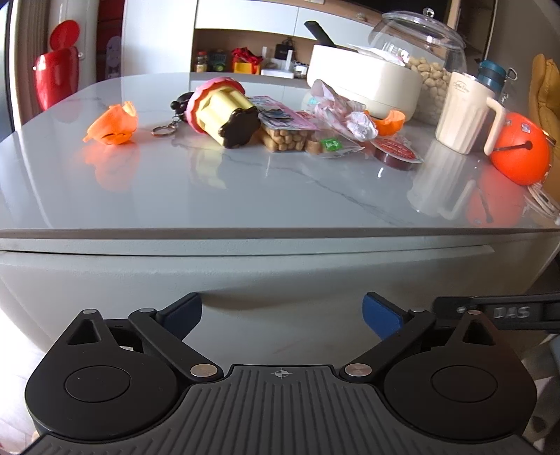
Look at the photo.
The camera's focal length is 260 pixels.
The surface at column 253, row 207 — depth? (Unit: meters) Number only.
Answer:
0.141
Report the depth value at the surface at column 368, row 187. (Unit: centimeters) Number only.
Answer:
18.3
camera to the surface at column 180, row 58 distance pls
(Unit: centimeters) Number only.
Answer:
113.5
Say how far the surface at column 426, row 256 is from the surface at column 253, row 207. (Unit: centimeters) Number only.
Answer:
12.8
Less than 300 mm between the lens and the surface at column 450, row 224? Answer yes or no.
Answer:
yes
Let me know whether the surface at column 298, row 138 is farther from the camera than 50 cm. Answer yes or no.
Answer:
no
